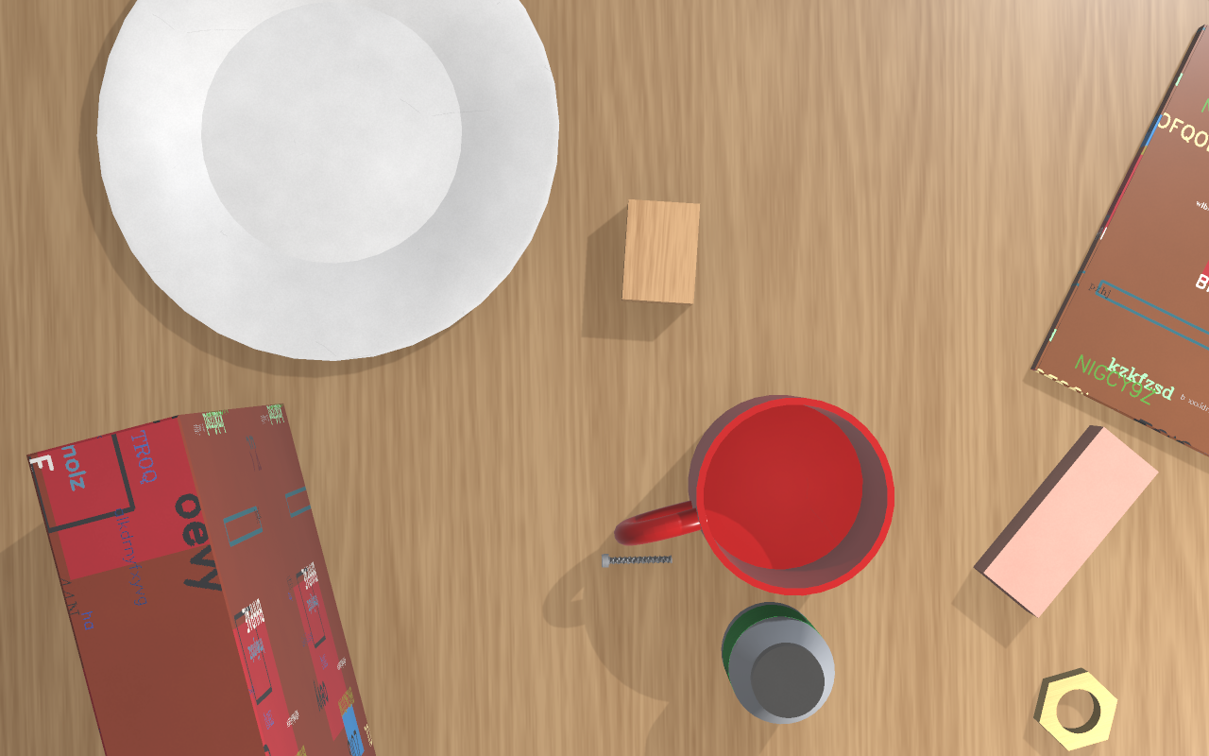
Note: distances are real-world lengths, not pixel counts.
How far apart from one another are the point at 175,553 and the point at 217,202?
321 millimetres

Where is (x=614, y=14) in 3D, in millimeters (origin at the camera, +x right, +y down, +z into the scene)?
(5, -167, 1182)

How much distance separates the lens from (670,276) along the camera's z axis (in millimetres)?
1142

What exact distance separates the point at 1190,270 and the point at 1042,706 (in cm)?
20.9

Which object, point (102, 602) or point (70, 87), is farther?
point (70, 87)

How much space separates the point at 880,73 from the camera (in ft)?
3.88

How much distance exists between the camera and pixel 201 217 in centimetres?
117.4

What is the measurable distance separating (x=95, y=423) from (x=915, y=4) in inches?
16.67

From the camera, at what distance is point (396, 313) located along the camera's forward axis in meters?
1.17

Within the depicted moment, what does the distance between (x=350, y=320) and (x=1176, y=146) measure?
0.38 m

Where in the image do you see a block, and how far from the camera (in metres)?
(1065, 519), 1.150 metres

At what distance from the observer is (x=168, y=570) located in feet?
2.92

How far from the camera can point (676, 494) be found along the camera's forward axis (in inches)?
46.58

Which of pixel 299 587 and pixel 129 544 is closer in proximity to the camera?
pixel 129 544

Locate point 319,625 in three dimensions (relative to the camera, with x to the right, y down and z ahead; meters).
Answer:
(-0.123, 0.106, 1.108)

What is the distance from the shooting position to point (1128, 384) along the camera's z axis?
1.17m

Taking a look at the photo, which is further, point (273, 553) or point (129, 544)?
point (273, 553)

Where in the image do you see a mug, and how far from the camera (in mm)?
(782, 495), 1179 mm

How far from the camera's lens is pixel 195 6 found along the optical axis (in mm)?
1169
